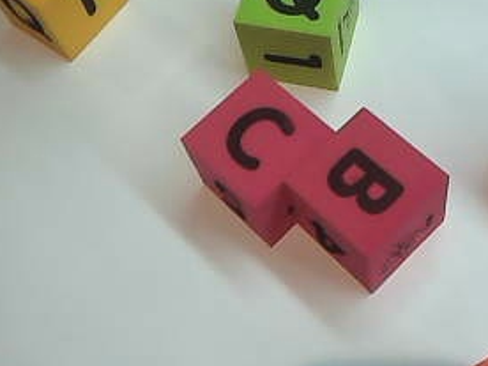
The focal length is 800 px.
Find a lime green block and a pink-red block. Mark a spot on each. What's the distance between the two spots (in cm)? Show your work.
Lime green block: pixel (296, 18), depth ≈ 38.8 cm
Pink-red block: pixel (244, 147), depth ≈ 35.9 cm
Offset across the image ≈ 6.6 cm
Depth offset = 38.8 − 35.9 = 2.9 cm
Straight-line distance = √(offset across the image² + depth offset²) = √(6.6² + 2.9²) = 7.2 cm
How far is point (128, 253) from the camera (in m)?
0.398
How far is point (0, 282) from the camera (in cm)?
40.1
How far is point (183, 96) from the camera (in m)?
0.435
